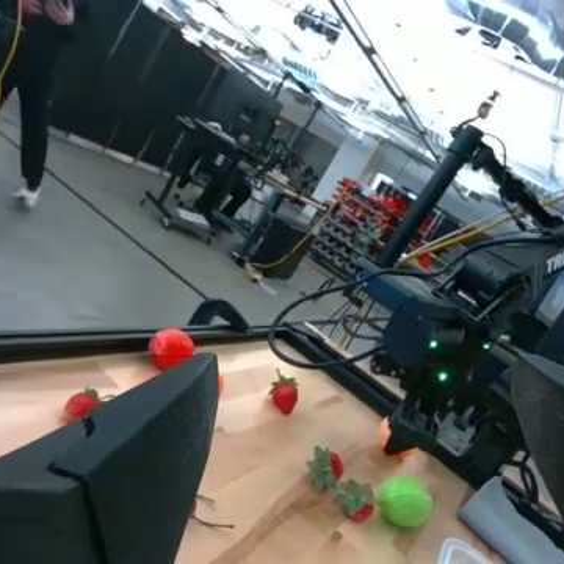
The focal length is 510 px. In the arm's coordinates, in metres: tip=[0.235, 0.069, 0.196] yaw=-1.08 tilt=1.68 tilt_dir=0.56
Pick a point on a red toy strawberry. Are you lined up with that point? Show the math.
Red toy strawberry: at (354, 498)
Going straight down, the gripper lands: below the picture
Gap right in the picture ≈ 0.147 m
Gap up in the picture ≈ 0.328 m
Picture right, in the arm's axes = (cos(yaw), sin(yaw)) = (cos(-1.08), sin(-1.08)) = (0.471, -0.882)
Picture up, in the arm's axes = (-sin(yaw), cos(yaw)) = (0.882, 0.471)
Move = gap right × picture right + gap up × picture up = 0.147 × (0.471, -0.882) + 0.328 × (0.882, 0.471) = (0.359, 0.025) m
Target = tip + move = (0.235, 0.069) + (0.359, 0.025) = (0.594, 0.094) m
Length of the move = √(0.359² + 0.025²) = 0.360 m
Lined up (within 0.02 m)? 0.360 ≥ 0.02, so no
